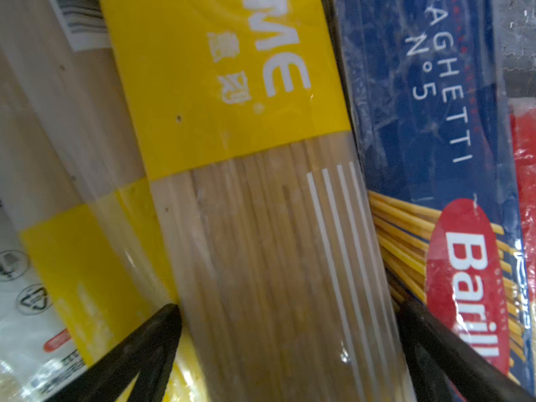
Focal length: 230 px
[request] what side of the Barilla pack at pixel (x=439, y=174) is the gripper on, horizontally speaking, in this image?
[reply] left
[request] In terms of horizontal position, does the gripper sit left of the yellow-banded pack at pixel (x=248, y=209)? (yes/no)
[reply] no
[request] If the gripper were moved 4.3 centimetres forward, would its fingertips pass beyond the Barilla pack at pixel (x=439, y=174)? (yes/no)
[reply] yes
